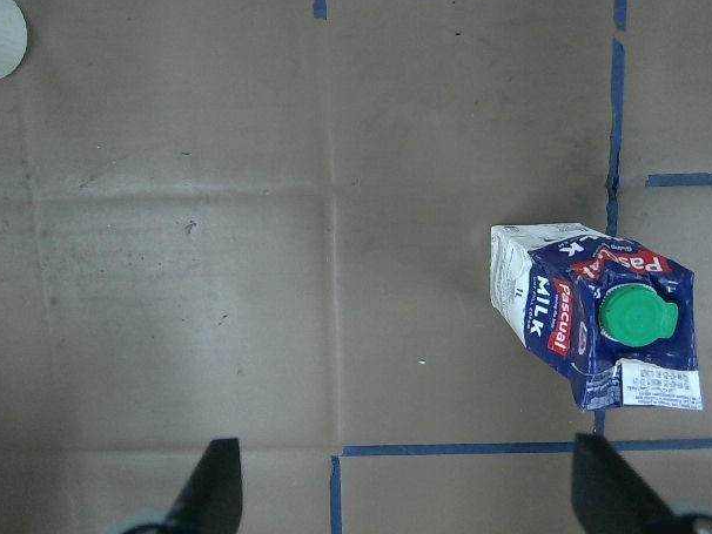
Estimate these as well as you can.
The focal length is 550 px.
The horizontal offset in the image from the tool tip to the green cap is 12 cm to the right.
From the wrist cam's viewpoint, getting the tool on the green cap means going up.
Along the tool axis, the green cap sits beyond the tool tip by 12 cm.
